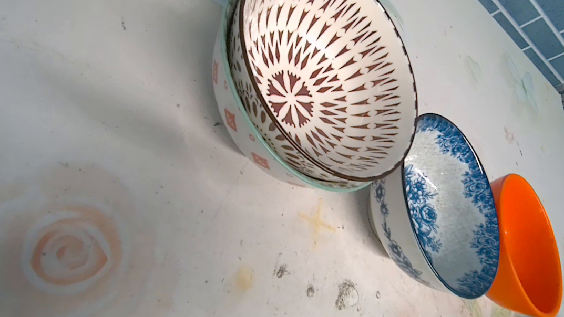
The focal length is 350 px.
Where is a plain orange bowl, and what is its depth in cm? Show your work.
Position in the image: (539, 292)
Endpoints: (523, 313), (529, 184)
Span in the image = sqrt((529 - 523)**2 + (313 - 184)**2) = 129 px
True span ~ 10.8 cm
Distance = focal length * true span / span in the image = 350 * 10.8 / 129 = 29.3 cm
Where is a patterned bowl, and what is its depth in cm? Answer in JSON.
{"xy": [430, 202], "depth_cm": 28.3}
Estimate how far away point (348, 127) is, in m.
0.22
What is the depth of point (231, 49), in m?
0.16
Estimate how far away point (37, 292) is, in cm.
13.5
